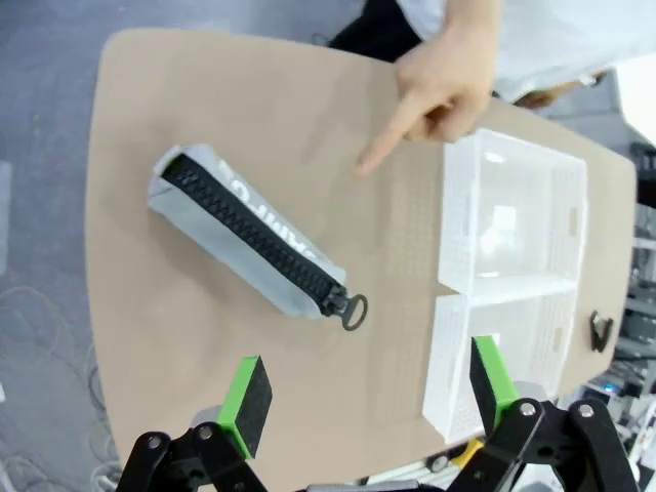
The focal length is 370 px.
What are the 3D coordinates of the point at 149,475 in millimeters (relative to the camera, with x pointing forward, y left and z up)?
(78, 48, -59)

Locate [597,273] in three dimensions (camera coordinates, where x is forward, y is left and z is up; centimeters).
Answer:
(71.3, -62.6, -4.8)

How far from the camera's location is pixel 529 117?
546 mm

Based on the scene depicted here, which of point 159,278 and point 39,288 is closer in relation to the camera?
point 159,278

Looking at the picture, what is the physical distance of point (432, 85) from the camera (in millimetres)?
275

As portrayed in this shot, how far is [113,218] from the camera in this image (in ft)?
1.079

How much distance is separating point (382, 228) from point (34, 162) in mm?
1208

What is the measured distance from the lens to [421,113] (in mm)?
292

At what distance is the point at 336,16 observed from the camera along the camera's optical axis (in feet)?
4.311

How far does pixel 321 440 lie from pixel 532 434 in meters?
0.448

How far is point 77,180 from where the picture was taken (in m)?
1.027

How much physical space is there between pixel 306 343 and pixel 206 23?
124.3 cm

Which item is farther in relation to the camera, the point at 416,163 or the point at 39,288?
the point at 39,288

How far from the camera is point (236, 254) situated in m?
0.363

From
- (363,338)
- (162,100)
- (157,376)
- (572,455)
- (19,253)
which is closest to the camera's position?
(572,455)

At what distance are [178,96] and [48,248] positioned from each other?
104.5 centimetres

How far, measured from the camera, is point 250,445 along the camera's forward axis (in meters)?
0.108

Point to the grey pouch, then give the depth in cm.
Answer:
(247, 231), 29.4 cm
